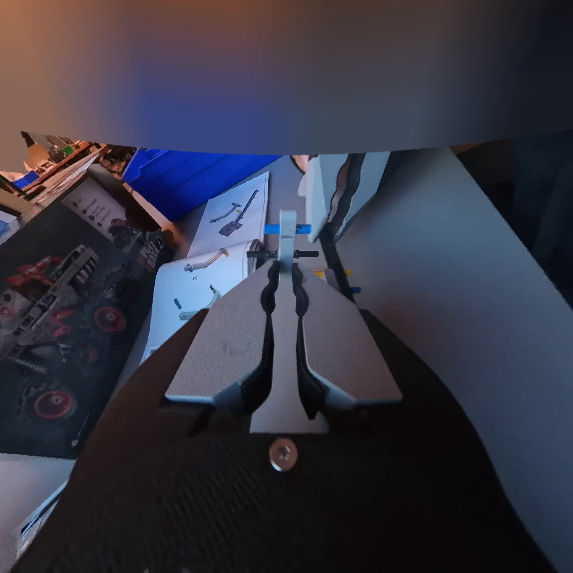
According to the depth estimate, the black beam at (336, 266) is 0.19m from the camera.
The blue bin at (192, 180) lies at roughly 0.42m from the camera.
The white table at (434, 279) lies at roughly 0.18m from the camera.
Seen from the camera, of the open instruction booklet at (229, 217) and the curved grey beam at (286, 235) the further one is the open instruction booklet.
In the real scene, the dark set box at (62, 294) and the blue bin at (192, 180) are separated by 0.28m, point to point.
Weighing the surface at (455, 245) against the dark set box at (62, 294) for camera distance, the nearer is the surface at (455, 245).
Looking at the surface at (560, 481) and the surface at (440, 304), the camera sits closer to the surface at (560, 481).
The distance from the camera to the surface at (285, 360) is 0.19m.
